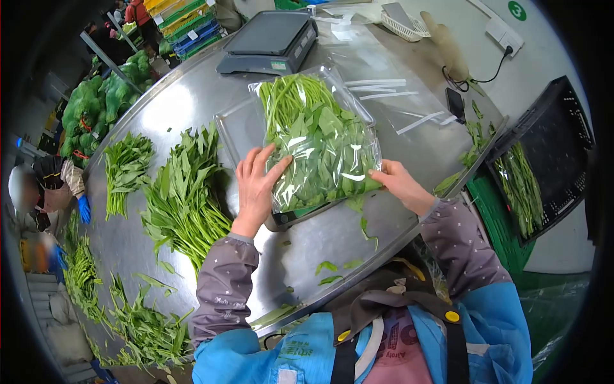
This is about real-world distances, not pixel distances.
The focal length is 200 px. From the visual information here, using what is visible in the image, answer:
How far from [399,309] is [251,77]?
0.782 meters

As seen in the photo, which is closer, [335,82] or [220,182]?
[335,82]

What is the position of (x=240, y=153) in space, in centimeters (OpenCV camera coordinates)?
(-13.8, -9.6, 42.1)

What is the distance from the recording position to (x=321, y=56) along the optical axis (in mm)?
623

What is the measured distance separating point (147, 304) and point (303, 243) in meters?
0.616

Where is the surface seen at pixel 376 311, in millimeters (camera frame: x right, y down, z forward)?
(109, 166, 232)

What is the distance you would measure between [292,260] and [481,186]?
0.881 meters

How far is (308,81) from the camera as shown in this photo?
16.70 inches

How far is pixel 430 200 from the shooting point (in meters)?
0.278

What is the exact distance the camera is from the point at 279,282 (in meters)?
0.470

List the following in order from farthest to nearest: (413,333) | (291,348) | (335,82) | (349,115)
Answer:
1. (335,82)
2. (349,115)
3. (291,348)
4. (413,333)

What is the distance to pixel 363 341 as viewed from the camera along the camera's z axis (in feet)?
0.576

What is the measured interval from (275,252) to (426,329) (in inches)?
15.52

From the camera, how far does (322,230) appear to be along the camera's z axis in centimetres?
49.0

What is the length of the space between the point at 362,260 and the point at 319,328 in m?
0.256

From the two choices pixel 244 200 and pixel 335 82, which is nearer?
pixel 244 200

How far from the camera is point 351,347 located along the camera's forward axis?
17.7 centimetres

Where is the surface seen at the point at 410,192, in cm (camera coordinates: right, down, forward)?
(18.2, -0.7, 29.2)

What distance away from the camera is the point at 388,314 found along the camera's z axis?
0.231m

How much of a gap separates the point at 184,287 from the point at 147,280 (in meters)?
0.173

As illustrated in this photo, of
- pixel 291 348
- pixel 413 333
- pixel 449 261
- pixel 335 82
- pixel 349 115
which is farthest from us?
pixel 335 82

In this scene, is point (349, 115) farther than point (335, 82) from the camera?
No

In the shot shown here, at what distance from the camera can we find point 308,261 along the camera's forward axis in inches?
18.71
